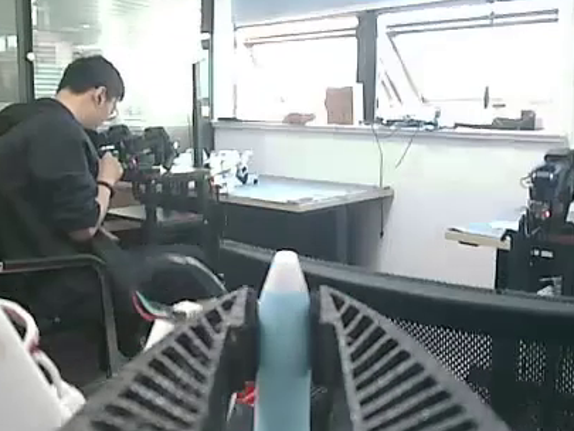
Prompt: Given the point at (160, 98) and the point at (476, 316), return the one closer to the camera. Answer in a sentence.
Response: When the point at (160, 98) and the point at (476, 316) are compared by distance to the camera, the closer is the point at (476, 316).

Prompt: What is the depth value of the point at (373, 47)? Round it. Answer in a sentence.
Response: Looking through the camera, the point at (373, 47) is about 3.0 meters away.

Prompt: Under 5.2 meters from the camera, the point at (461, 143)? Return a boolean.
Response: True

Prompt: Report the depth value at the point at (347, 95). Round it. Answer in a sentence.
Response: The point at (347, 95) lies at roughly 3.1 meters from the camera.

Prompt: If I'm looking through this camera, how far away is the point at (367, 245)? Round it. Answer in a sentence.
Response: Along the camera's viewing axis, the point at (367, 245) is 3.0 meters out.

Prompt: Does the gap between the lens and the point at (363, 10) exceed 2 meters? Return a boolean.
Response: True

